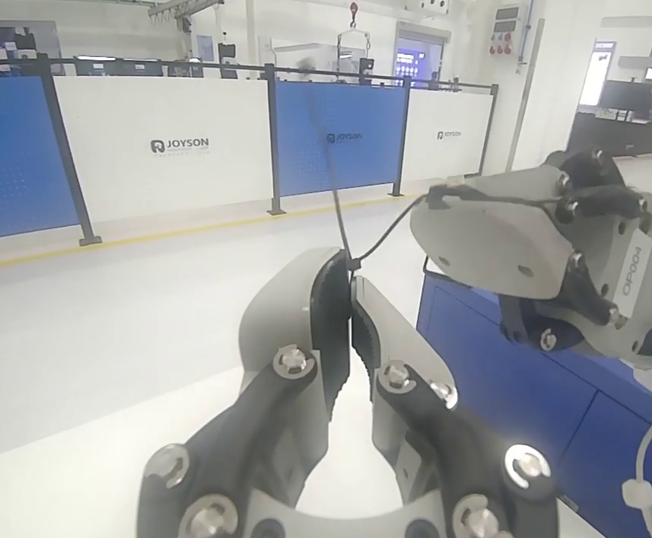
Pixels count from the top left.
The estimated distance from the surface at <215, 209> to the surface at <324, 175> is 1024 mm.
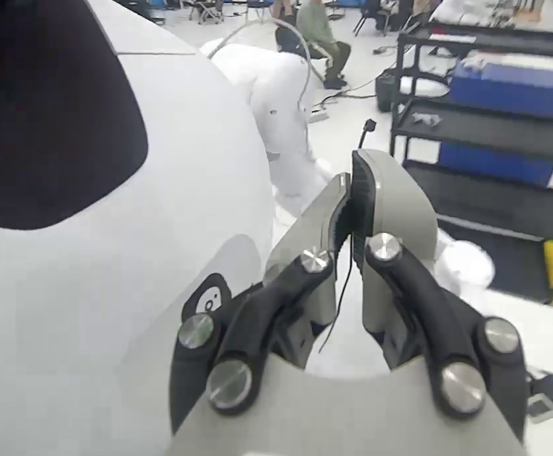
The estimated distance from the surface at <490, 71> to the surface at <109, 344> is 1907 mm.
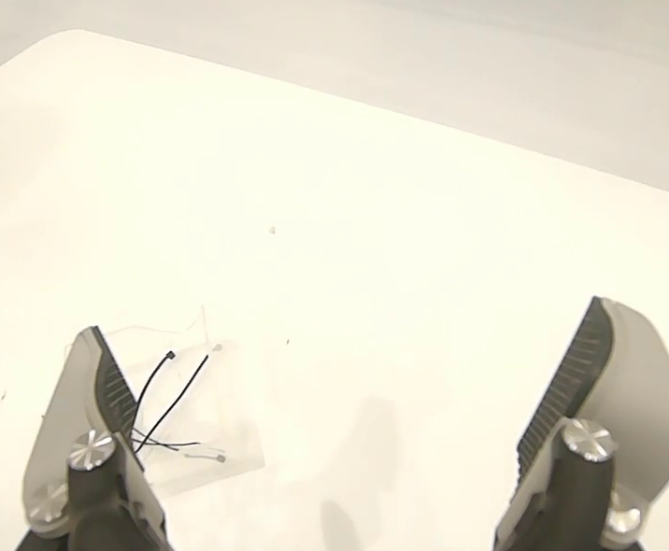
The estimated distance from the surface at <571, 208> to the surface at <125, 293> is 355 mm.
